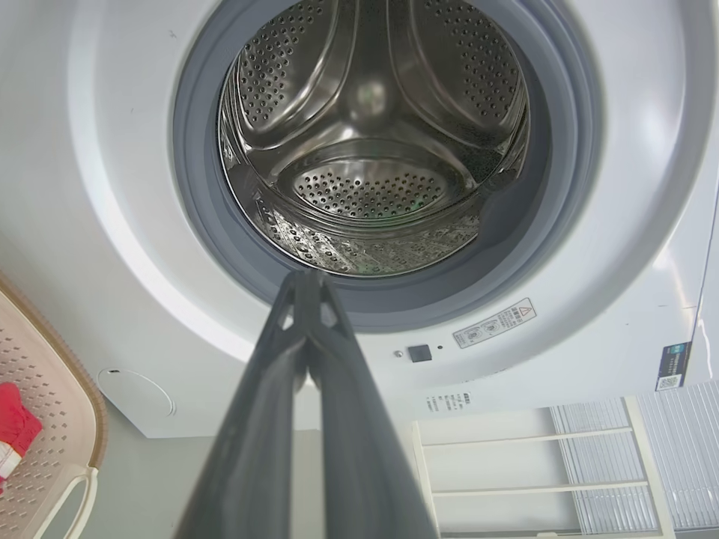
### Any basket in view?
Yes

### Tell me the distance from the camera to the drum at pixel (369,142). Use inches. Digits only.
26.5

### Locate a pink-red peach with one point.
Not found

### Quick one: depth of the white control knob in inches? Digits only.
No white control knob in this image

